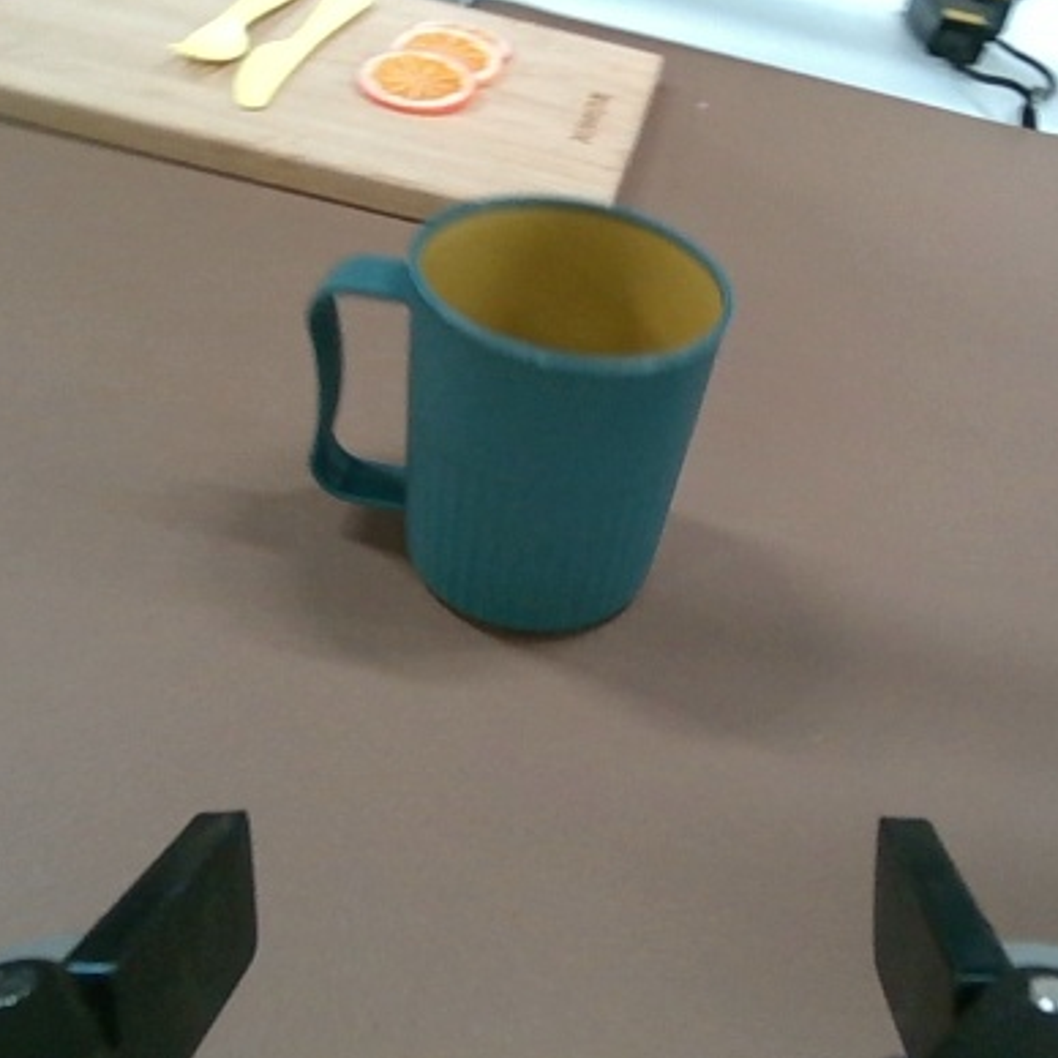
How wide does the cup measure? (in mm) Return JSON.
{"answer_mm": 106}
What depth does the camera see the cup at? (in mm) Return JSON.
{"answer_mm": 257}
